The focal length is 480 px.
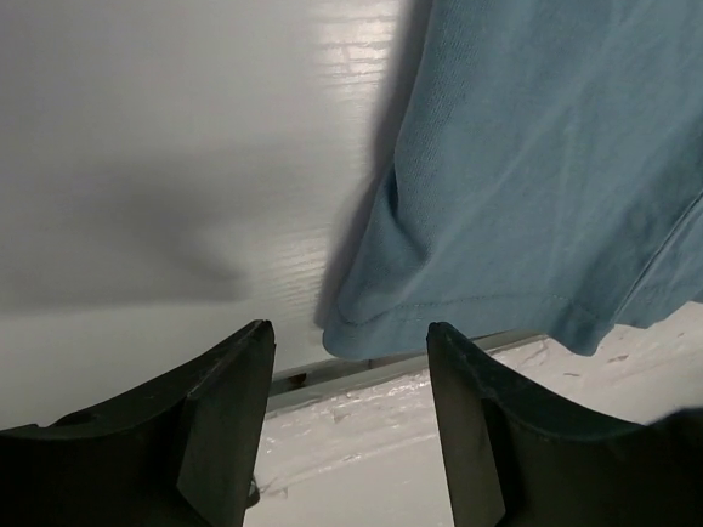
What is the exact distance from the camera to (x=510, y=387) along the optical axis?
0.287ft

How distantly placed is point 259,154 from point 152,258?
4.3 cm

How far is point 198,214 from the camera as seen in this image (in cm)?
12.7

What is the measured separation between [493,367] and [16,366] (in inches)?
5.52

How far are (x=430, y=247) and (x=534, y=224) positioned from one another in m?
0.049

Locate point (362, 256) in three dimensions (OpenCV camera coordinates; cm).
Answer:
(0.4, -0.2, 15.4)

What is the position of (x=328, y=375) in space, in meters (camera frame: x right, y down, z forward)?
(-0.010, 0.050, 0.209)

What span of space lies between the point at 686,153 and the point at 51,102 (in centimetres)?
19.3

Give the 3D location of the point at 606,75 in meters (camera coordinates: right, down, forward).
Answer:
(0.073, -0.054, 0.134)

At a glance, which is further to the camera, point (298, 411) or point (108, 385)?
point (298, 411)

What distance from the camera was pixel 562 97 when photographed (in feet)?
0.441

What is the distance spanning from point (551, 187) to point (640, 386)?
28.5cm

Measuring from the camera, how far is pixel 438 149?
0.129 m

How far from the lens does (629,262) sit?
19.4 cm

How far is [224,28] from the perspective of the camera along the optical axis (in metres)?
0.097

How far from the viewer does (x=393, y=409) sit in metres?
0.248

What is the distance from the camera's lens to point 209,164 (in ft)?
0.385

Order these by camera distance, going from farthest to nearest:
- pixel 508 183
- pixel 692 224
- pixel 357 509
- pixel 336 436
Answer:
pixel 357 509 → pixel 336 436 → pixel 692 224 → pixel 508 183

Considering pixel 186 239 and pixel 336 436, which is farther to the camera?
pixel 336 436

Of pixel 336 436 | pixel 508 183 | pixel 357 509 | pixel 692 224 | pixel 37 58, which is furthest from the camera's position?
pixel 357 509

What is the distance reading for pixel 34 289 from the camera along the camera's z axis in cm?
12.8

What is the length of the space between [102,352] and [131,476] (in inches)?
4.12
